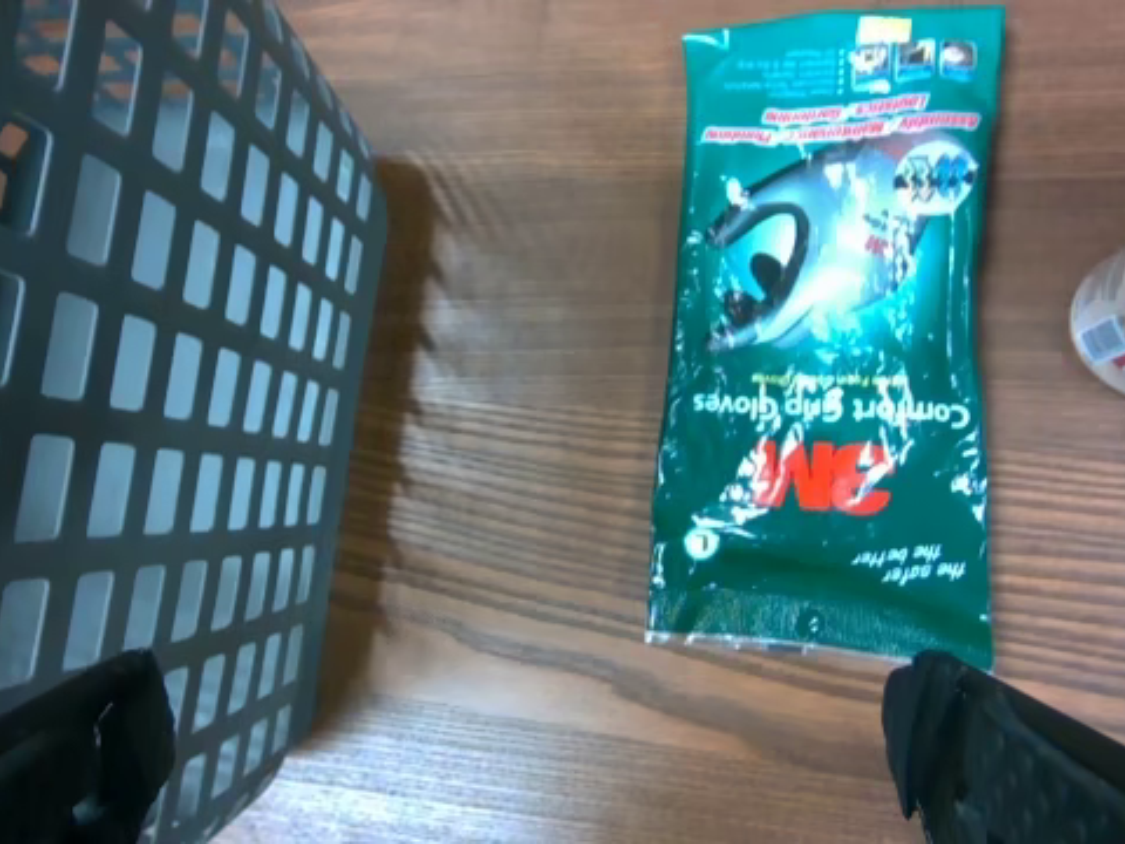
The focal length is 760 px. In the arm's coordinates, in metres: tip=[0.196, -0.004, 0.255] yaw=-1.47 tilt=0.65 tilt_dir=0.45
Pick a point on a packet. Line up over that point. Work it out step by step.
Packet: at (821, 547)
Where the gripper would land: (678, 582)
Offset right in the image: about 0.061 m
Offset up in the image: about 0.016 m
Image right, in the arm's axes = (cos(yaw), sin(yaw)) = (cos(-1.47), sin(-1.47)) = (0.101, -0.995)
Image up, in the arm's axes = (-sin(yaw), cos(yaw)) = (0.995, 0.101)
Move = offset right * image right + offset up * image up = 0.061 * (0.101, -0.995) + 0.016 * (0.995, 0.101) = (0.022, -0.059) m
New position = tip + move = (0.196, -0.004) + (0.022, -0.059) = (0.218, -0.063) m
Distance to move = sqrt(0.022^2 + (-0.059)^2) = 0.063 m
Lined up to begin with (within 0.02 m)? 0.063 >= 0.02, so no
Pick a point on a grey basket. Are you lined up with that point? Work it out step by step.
Grey basket: at (76, 359)
Where the gripper would land: (678, 582)
Offset right in the image: about -0.137 m
Offset up in the image: about 0.063 m
Image right, in the arm's axes = (cos(yaw), sin(yaw)) = (cos(-1.47), sin(-1.47)) = (0.101, -0.995)
Image up, in the arm's axes = (-sin(yaw), cos(yaw)) = (0.995, 0.101)
Move = offset right * image right + offset up * image up = -0.137 * (0.101, -0.995) + 0.063 * (0.995, 0.101) = (0.049, 0.143) m
New position = tip + move = (0.196, -0.004) + (0.049, 0.143) = (0.245, 0.139) m
Distance to move = sqrt(0.049^2 + 0.143^2) = 0.151 m
Lined up (within 0.02 m)? 0.151 >= 0.02, so no
